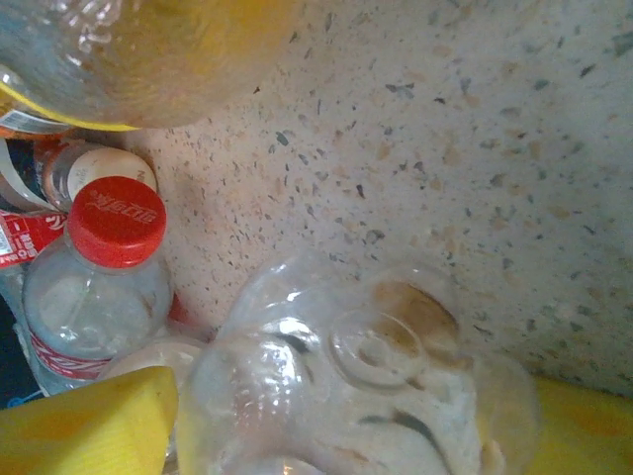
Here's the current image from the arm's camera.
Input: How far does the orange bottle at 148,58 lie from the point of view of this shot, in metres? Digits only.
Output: 0.076
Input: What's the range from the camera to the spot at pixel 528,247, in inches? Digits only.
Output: 2.9
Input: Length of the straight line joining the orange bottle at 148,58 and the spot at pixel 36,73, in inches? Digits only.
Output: 0.9
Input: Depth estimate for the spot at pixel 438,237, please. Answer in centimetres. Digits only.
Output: 8.6
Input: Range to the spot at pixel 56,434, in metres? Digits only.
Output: 0.066
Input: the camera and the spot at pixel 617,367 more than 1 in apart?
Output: Yes
